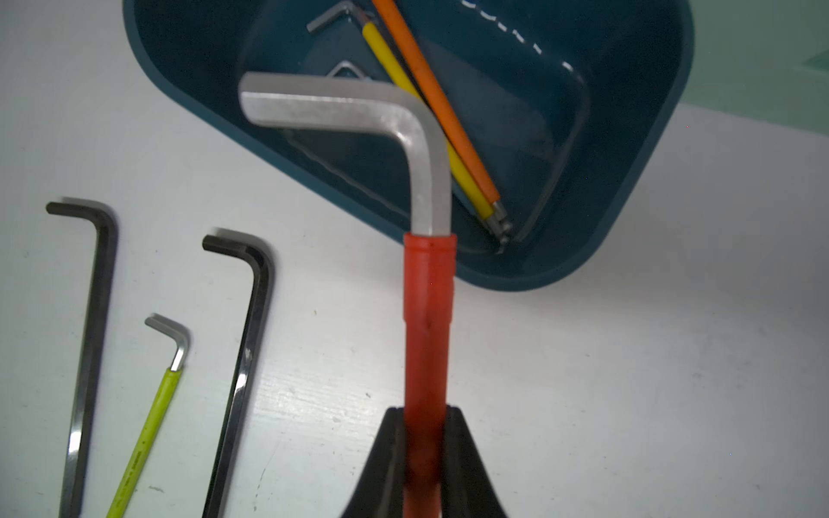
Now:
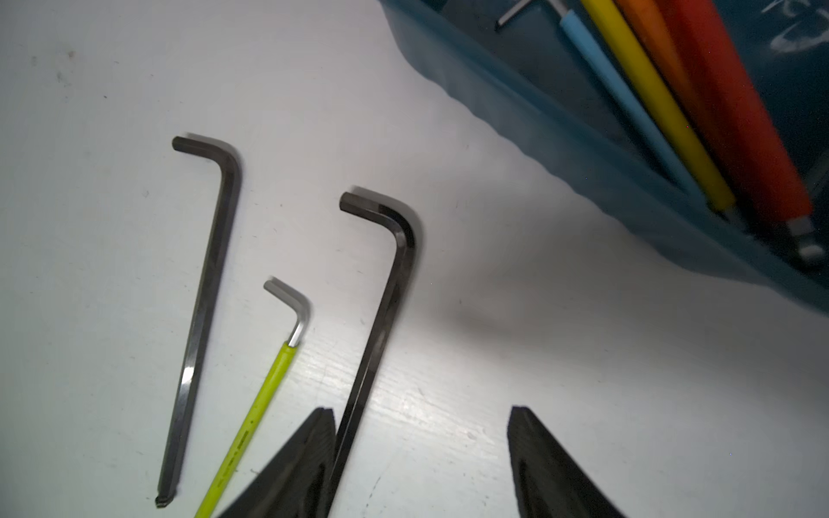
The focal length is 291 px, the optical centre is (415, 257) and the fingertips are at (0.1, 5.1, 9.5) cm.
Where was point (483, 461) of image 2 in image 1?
[348, 438]
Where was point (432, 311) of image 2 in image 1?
[293, 323]
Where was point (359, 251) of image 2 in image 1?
[227, 281]
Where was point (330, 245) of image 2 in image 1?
[202, 280]
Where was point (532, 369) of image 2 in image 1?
[378, 357]
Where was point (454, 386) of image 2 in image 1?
[318, 381]
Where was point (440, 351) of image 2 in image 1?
[303, 355]
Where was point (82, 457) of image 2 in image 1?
out of view
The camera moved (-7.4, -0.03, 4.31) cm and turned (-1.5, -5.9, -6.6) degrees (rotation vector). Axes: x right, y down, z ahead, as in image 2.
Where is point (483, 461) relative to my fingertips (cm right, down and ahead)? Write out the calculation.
Same point in image 1: (348, 438)
Lens distortion: small
With the camera's turn undone = (348, 438) rotated by (1.5, 5.9, 6.6) degrees = (361, 417)
Disparity in x = 361 - 483 = -122 px
Pixels from centre = 361 - 415 = -54 px
Depth = (focal length × move right - pixels from centre × move ahead) / disparity = (291 × (-7.4) - (-54) × 4.31) / (-122) = (-2153.4 - (-232.74)) / (-122) = -1920.66 / (-122) = 15.7 cm
Right of the camera ≈ 3.7 cm
Down from the camera ≈ 10.3 cm
Offset = (right, down, depth) - fingertips = (3.7, 10.3, 15.7) - (0.1, 5.1, 9.5) = (3.6, 5.2, 6.2) cm
Would closing now pinch that exact spot? no
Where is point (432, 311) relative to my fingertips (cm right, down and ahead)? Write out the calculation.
Same point in image 1: (293, 323)
Lens distortion: small
With the camera's turn undone = (293, 323) rotated by (1.5, 5.9, 6.6) degrees = (321, 301)
Disparity in x = 321 - 432 = -111 px
Pixels from centre = 321 - 415 = -94 px
Depth = (focal length × move right - pixels from centre × move ahead) / disparity = (291 × (-7.4) - (-94) × 4.31) / (-111) = (-2153.4 - (-405.14)) / (-111) = -1748.26 / (-111) = 15.8 cm
Right of the camera ≈ 0.9 cm
Down from the camera ≈ 2.7 cm
Offset = (right, down, depth) - fingertips = (0.9, 2.7, 15.8) - (0.1, 5.1, 9.5) = (0.8, -2.4, 6.3) cm
Would closing now pinch that exact spot? no
